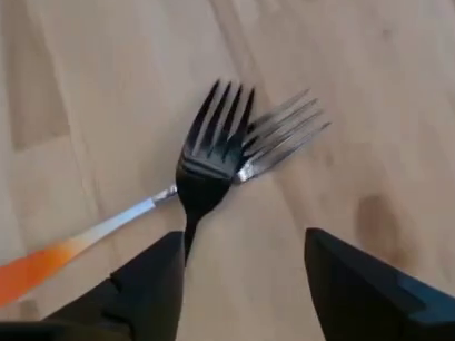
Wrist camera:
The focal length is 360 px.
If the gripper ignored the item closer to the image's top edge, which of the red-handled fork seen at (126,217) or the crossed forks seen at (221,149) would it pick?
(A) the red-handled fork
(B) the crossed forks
A

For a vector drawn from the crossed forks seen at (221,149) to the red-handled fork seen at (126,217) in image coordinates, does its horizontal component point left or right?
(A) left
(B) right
A

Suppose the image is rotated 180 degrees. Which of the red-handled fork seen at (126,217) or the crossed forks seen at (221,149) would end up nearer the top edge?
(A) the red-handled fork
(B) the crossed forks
A

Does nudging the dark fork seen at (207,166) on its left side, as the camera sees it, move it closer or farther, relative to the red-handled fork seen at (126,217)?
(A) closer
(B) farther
B

